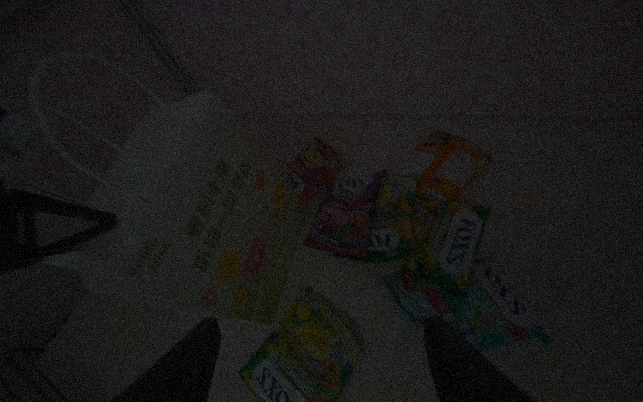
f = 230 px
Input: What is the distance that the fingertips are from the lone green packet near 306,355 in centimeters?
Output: Roughly 27.0 cm
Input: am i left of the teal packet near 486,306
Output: Yes
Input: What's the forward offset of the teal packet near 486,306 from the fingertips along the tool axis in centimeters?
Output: Roughly 13.5 cm
